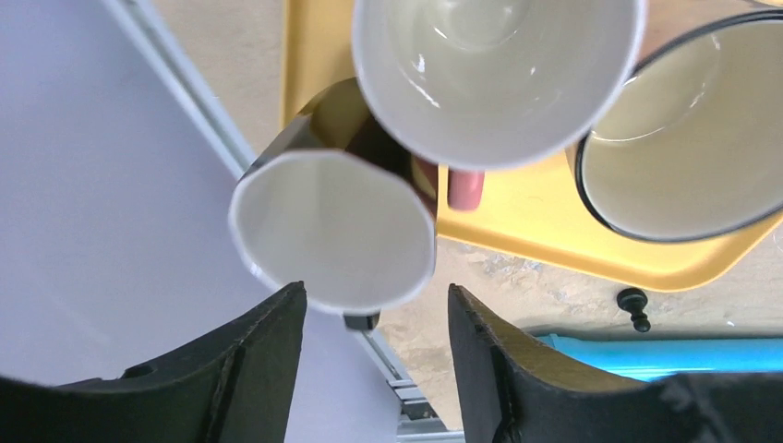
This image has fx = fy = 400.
Prompt: Which side of the mug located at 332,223, left or right from the camera's view, is farther from the black screw located at 632,297 for a hand to reach in?
Response: left

Prompt: If a radar at the camera scanned the scene, which of the black screw located at 632,297 or the mug would give the longer echo delay?
Response: the black screw

Prompt: A caption banner slides in from one edge of the photo. From which edge, bottom or top, must it come to cover the mug before the black screw located at 632,297?
Response: top

Prompt: With a horizontal ruler's zero at the left edge of the photo, which has the smaller reading, the mug or the black screw located at 632,297?
Response: the mug

Prompt: To put the yellow tray located at 531,221 dead centre, is aiming the camera a bit more to the left the correct fix?
Response: no

